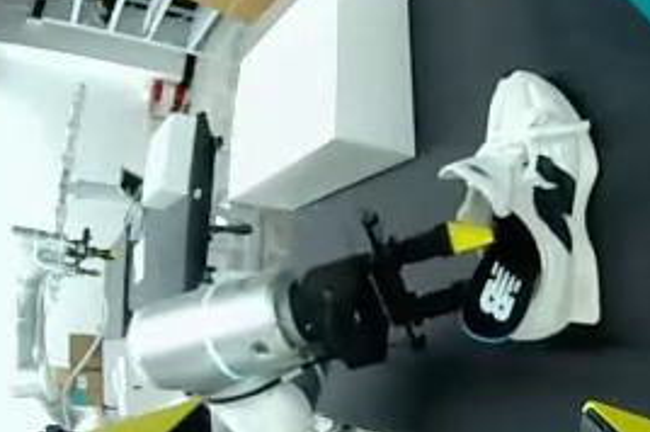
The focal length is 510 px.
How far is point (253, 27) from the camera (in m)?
3.699
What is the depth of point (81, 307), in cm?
367.8
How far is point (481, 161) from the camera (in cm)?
47.7
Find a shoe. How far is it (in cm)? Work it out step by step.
Location: (532, 173)
Endpoints: (458, 215), (588, 196)
Span in the image = sqrt((588 - 458)^2 + (215 - 196)^2) = 131 px
Real span ≈ 13.5 cm
Distance = focal length * real span / span in the image = 510 * 13.5 / 131 = 52.6 cm
